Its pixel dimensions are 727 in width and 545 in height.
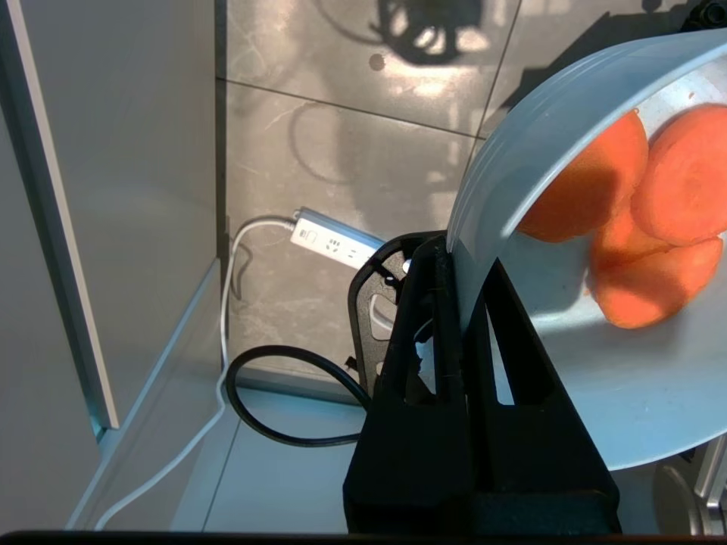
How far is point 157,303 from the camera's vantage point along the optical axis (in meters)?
0.575

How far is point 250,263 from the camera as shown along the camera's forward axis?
0.914 meters

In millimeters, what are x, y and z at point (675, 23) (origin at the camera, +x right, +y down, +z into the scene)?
(409, -327, 604)

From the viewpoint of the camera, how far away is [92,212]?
15.72 inches

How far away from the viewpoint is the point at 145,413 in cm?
58.6

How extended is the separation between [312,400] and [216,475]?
0.287 m

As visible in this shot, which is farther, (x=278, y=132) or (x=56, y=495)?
(x=278, y=132)

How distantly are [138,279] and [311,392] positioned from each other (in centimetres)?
67.7

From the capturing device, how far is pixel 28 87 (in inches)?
12.05

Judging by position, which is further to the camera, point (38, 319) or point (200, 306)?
point (200, 306)

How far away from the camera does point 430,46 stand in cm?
66.0

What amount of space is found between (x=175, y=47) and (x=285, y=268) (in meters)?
0.470

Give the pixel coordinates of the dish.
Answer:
[722,364]

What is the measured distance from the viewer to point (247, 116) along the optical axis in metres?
0.747

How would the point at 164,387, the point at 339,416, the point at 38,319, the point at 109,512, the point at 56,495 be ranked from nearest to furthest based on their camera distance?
the point at 38,319 < the point at 56,495 < the point at 109,512 < the point at 164,387 < the point at 339,416

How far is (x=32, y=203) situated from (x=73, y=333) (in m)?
0.125

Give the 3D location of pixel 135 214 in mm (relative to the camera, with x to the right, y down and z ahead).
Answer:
(-209, -53, 476)

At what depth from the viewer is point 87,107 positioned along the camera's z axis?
14.42 inches
